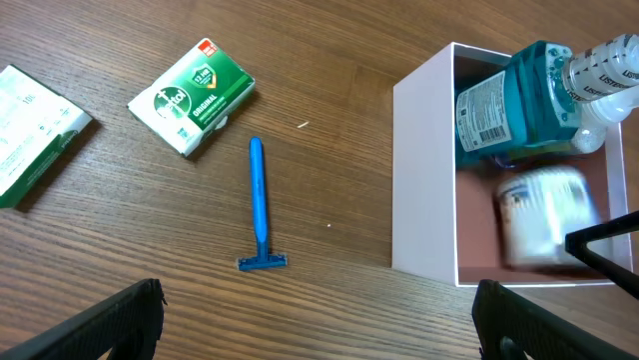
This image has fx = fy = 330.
### In the gripper's own frame, where vertically is the green soap box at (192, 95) compared with the gripper's line of pointing? [m] Round it.
0.02 metres up.

### I'm trying to aim at the pale flat packet — tell me the sideways and up/down shift. [m] Round it.
0.20 metres to the left, 0.01 metres up.

### If I want the jaws centered on the teal bottle vertically in the wrist view, how far up or down do I go? [m] Round it.
0.02 metres up.

### Q: how far are the fingertips from the blue razor? [m] Round it.
0.19 metres.

### What lateral correction lines the TCP up with the green soap box? [m] Round it.
0.10 metres to the left.

